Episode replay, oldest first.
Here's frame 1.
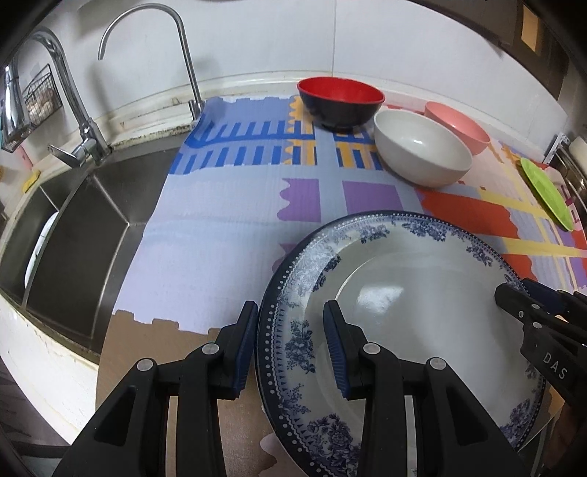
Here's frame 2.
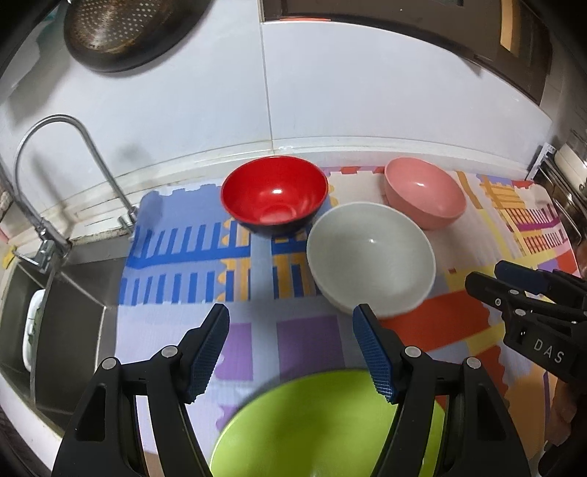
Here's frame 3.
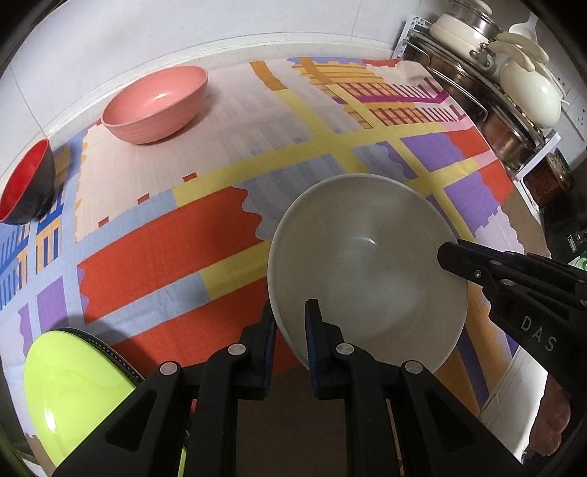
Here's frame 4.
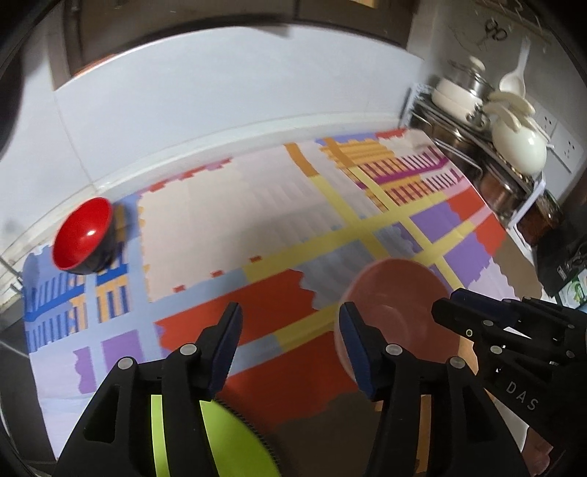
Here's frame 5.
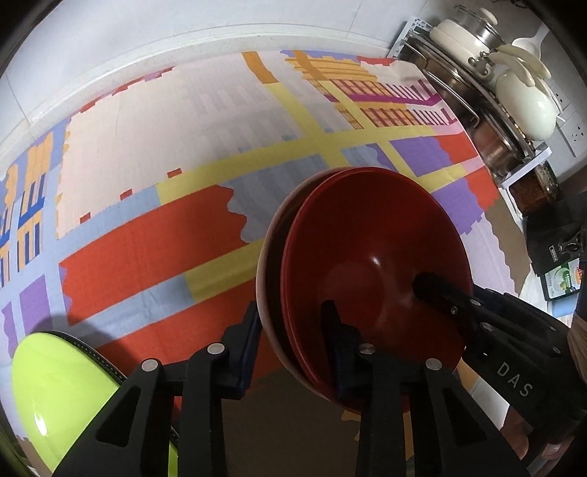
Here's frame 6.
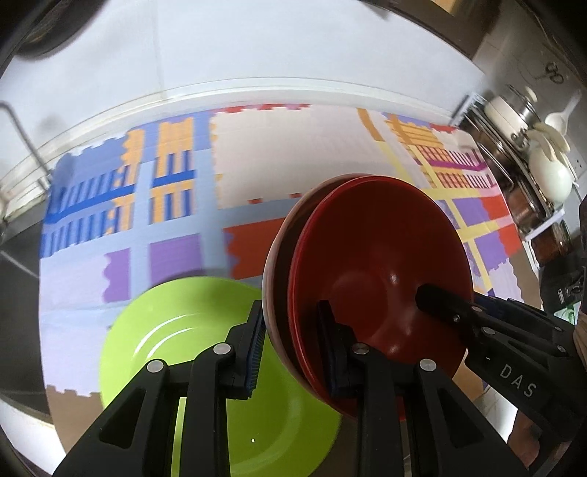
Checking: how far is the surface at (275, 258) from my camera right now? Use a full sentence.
The surface at (275, 258) appears at a camera distance of 97 mm.

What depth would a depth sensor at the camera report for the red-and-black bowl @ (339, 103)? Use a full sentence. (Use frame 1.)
The camera sees the red-and-black bowl @ (339, 103) at a depth of 208 mm.

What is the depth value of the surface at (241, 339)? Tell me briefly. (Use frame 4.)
The surface at (241, 339) is at a depth of 207 mm.

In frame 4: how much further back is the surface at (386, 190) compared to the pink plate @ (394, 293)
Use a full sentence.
The range offset of the surface at (386, 190) beyond the pink plate @ (394, 293) is 154 mm.

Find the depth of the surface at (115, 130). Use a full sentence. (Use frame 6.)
The estimated depth of the surface at (115, 130) from the camera is 249 mm.

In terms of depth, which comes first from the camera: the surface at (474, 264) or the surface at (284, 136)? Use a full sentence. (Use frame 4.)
Of the surface at (474, 264) and the surface at (284, 136), the camera is closer to the surface at (474, 264).

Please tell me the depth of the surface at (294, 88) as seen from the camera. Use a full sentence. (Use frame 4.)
The image puts the surface at (294, 88) at a depth of 319 mm.

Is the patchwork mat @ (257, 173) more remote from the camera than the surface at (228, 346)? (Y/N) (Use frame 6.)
Y

